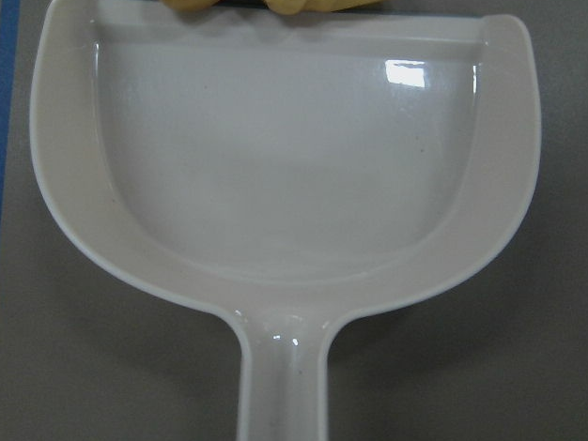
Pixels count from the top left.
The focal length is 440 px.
Query: What's the as-the-crow-flies distance from the spot at pixel x=566, y=351 to the spot at pixel x=524, y=16? Measure in millimetres.
Result: 186 mm.
Query: Estimate depth: the spot at pixel x=213, y=390. Measure in millimetres.
Result: 213 mm.
Query: How far back from the lens is the spot at pixel x=499, y=313? Measure in millimetres.
Result: 225 mm.
